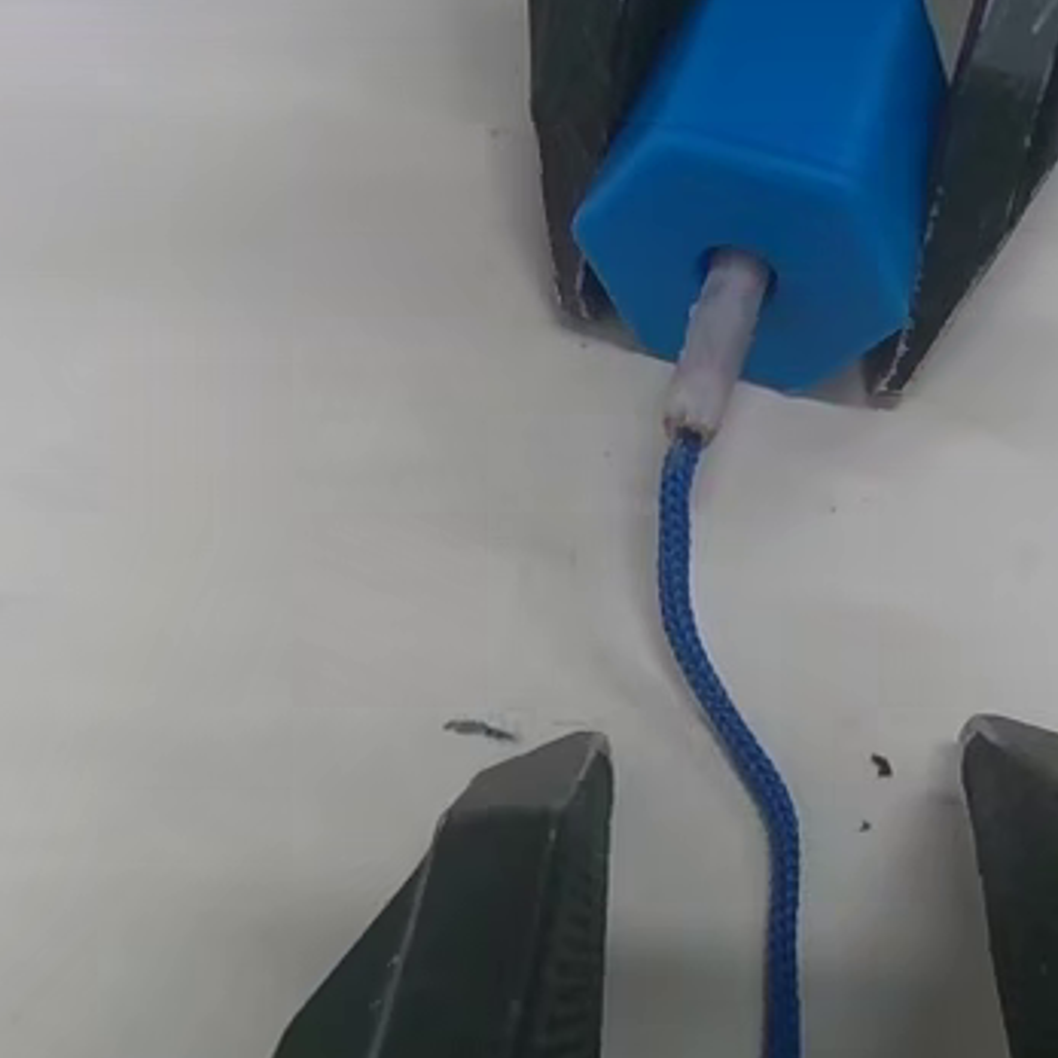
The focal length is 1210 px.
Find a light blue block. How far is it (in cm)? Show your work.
Position in the image: (775, 138)
Edge pixels: (627, 124), (925, 199)
Size in the image = √((925 - 627)² + (199 - 124)²) = 307 px
Actual size ≈ 2.8 cm
Depth = focal length · actual size / size in the image = 1210 · 2.8 / 307 = 11.0 cm
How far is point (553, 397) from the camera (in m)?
0.12
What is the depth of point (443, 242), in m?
0.12
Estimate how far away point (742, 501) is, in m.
0.11
